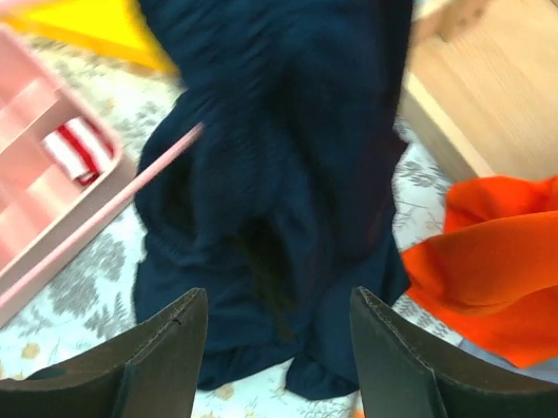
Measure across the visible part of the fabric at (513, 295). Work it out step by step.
Actual size ≈ 17.1 cm
Edges: (510, 178), (515, 365)
Apparent size = √((515 − 510)² + (365 − 178)²) = 187 px
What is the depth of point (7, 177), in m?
0.45
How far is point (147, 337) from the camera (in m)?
0.10
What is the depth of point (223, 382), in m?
0.39
